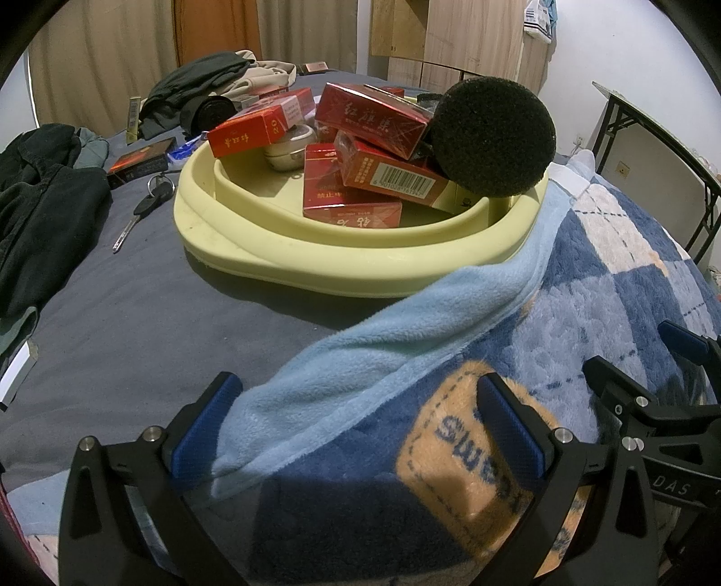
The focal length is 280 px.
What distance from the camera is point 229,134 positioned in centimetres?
14.4

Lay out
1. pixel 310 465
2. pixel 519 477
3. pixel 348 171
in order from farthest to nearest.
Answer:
pixel 348 171 > pixel 310 465 > pixel 519 477

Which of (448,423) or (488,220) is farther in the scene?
(488,220)

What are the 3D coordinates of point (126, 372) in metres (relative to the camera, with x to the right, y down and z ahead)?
(-0.111, 0.037, 0.097)

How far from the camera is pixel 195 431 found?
0.07 meters

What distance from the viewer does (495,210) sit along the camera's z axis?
129mm

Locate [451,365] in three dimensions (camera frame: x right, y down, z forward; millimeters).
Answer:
(37, 27, 102)

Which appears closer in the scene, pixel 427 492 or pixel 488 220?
pixel 427 492

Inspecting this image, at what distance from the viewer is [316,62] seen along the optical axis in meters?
0.44

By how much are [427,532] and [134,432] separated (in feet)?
0.40

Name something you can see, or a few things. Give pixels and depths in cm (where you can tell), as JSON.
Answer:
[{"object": "key", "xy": [144, 208], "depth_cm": 16.8}, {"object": "checked fleece blanket", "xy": [609, 289]}, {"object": "dark flat box", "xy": [140, 162], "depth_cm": 20.0}, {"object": "grey sheet", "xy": [135, 316], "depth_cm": 11.6}, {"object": "small cream-coloured case", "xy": [289, 147], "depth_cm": 17.7}, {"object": "black foam cylinder", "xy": [494, 138], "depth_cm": 9.7}]

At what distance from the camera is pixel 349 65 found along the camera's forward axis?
153.0 centimetres

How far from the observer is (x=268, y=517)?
69 mm

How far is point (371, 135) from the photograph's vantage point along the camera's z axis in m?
0.11

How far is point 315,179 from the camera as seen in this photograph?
14.5 cm

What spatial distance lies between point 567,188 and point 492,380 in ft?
0.73

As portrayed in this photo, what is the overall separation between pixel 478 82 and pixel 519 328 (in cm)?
11.1

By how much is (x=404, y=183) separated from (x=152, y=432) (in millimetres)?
146
